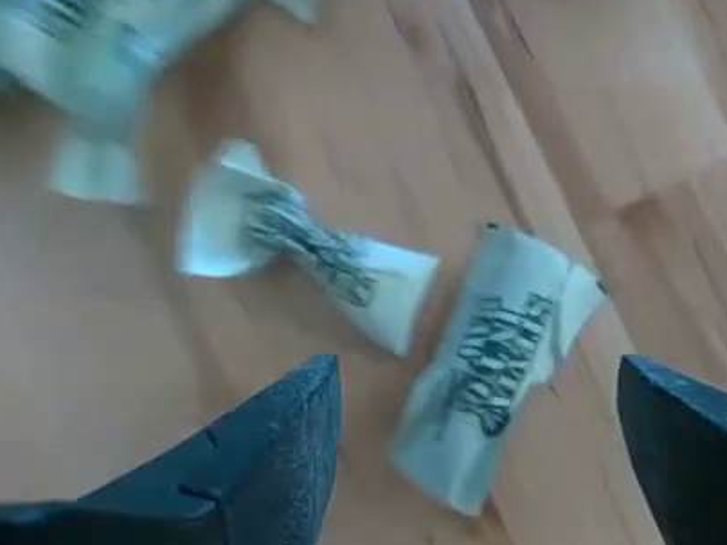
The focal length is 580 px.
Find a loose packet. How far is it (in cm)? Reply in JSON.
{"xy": [499, 384], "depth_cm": 12.6}
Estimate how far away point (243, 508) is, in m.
0.064
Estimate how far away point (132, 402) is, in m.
0.134
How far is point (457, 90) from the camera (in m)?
0.138
